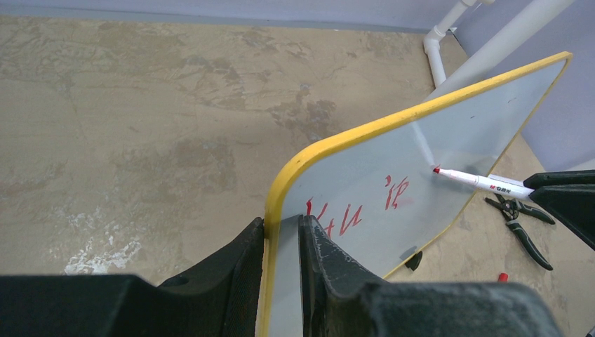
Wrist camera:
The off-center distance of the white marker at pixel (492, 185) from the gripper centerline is 15.8 centimetres right.
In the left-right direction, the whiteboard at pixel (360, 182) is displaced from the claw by 4.0 centimetres right.
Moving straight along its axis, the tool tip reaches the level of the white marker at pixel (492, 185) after 6.7 centimetres.
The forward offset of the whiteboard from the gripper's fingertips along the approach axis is 2.7 centimetres.
